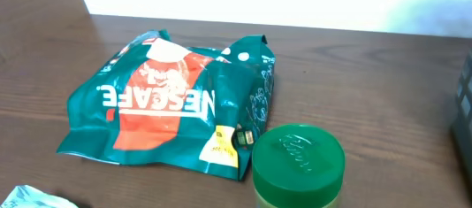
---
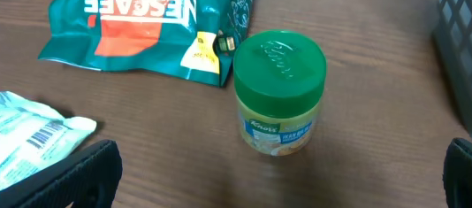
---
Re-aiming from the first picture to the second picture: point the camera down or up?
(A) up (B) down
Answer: B
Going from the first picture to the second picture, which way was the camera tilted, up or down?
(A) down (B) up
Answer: A
